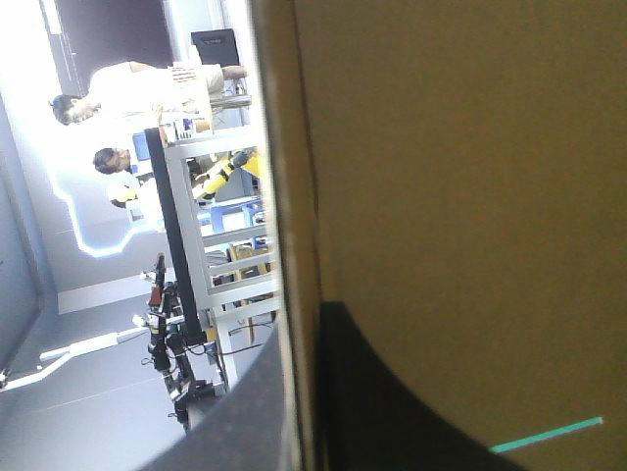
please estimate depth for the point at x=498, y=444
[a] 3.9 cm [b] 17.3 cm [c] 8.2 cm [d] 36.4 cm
b
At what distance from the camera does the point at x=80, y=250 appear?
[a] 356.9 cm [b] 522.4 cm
b
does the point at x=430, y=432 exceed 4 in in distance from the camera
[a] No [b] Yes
a
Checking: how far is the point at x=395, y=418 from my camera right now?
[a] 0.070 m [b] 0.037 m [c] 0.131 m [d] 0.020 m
a
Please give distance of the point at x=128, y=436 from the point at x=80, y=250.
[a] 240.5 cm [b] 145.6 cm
a
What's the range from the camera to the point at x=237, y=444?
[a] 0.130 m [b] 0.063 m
b
